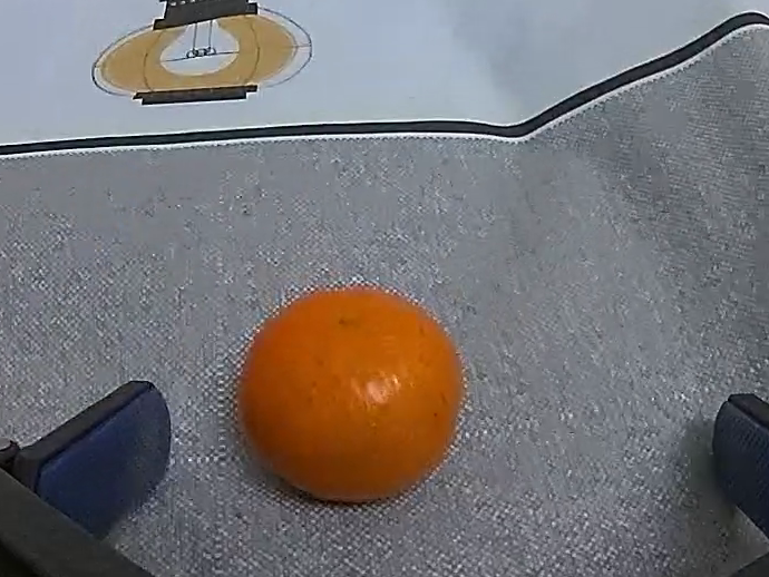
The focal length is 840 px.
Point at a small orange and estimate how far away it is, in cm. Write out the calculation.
Position in the image: (349, 379)
Endpoints: (240, 394), (461, 394)
Size in pixels = 461 − 240 = 221 px
True size ≈ 3.6 cm
Depth = focal length × true size / size in pixels = 840 × 3.6 / 221 = 13.7 cm
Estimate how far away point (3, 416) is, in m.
0.140
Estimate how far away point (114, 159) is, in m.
0.201
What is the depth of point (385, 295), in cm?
14.3
